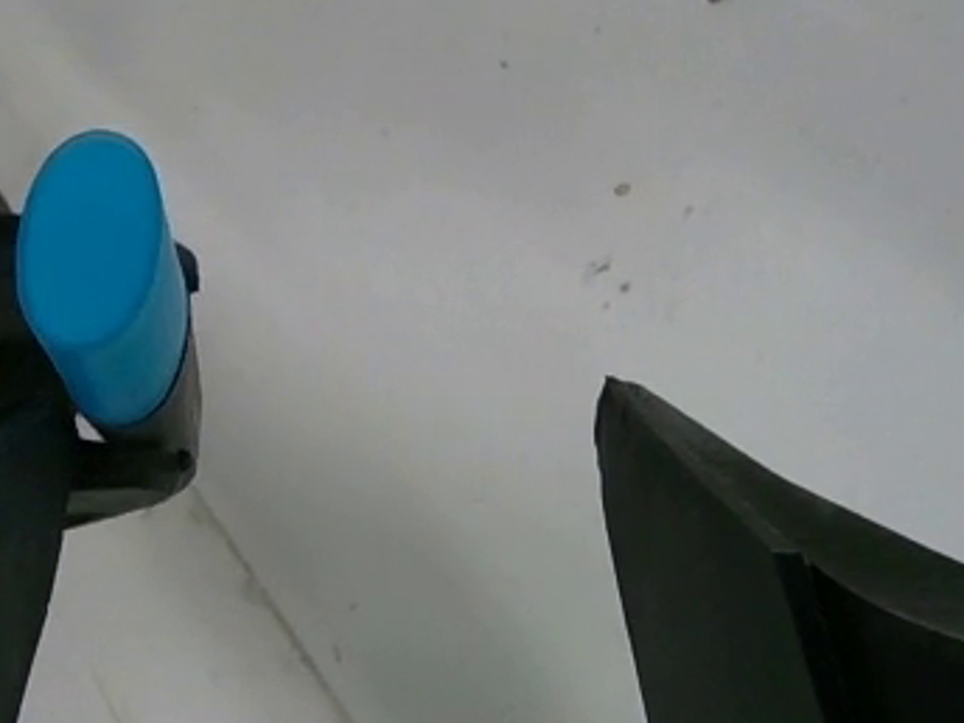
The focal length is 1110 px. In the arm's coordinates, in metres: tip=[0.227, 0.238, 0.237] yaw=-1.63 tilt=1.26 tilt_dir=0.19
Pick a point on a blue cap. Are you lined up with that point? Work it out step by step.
Blue cap: pixel (102, 276)
Going straight down, the gripper lands at: (333, 411)
Offset right in the picture: about 0.001 m
Offset up in the picture: about 0.009 m
Picture right, in the arm's axes = (cos(yaw), sin(yaw)) = (cos(-1.63), sin(-1.63)) = (-0.059, -0.998)
Picture up, in the arm's axes = (-sin(yaw), cos(yaw)) = (0.998, -0.059)
Move = offset right * picture right + offset up * picture up = 0.001 * (-0.059, -0.998) + 0.009 * (0.998, -0.059) = (0.009, -0.002) m
Goal = tip + move = (0.227, 0.238) + (0.009, -0.002) = (0.236, 0.236) m
Distance to move = sqrt(0.009^2 + (-0.002)^2) = 0.009 m
Lined up (within 0.02 m)? 0.009 < 0.02, so yes
